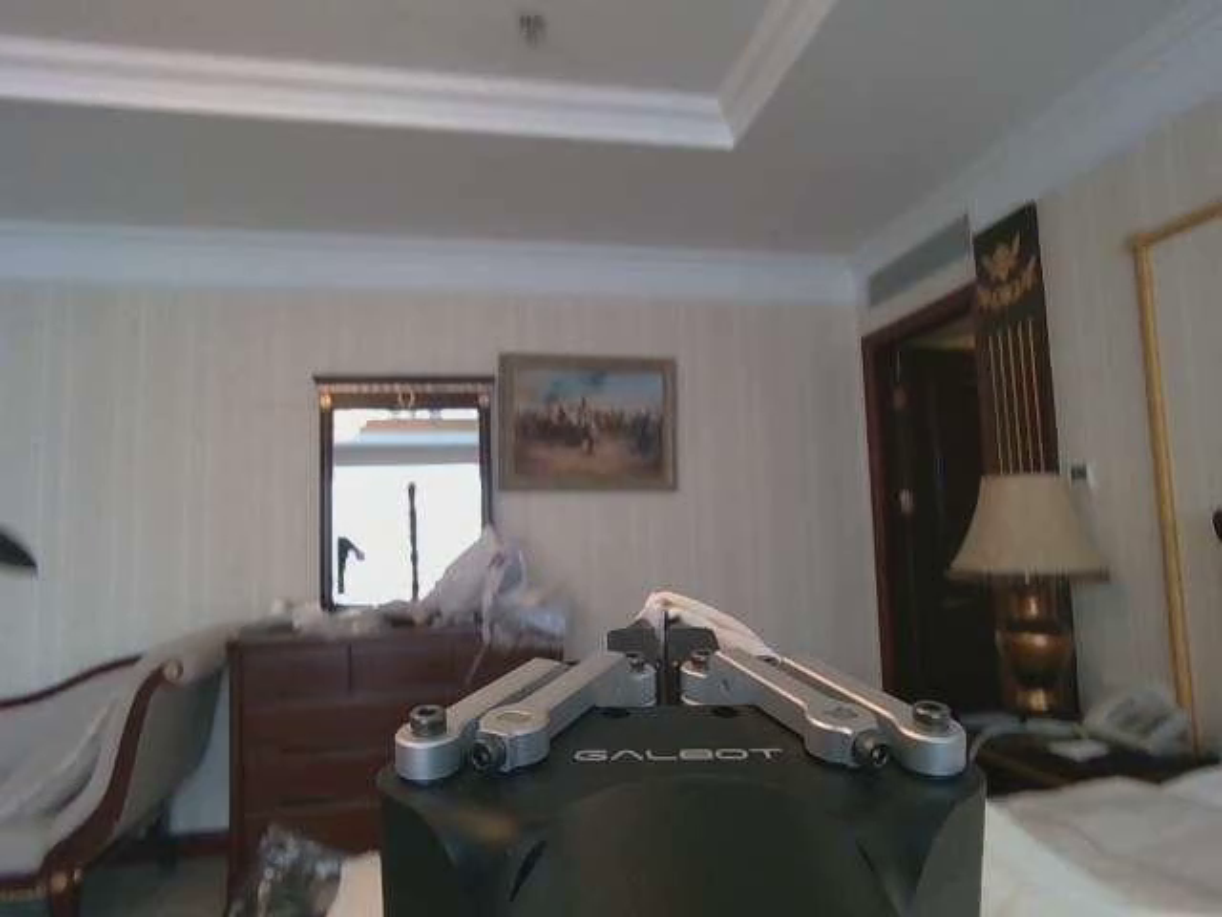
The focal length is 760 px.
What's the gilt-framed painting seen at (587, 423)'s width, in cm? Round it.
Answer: 81 cm.
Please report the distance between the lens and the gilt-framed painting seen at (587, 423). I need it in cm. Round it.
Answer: 336 cm.
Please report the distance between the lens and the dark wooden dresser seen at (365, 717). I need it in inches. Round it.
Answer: 103 in.
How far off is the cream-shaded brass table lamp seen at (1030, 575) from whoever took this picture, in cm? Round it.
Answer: 216 cm.
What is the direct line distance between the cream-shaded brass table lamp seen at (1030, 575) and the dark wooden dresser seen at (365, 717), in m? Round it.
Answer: 2.18 m.
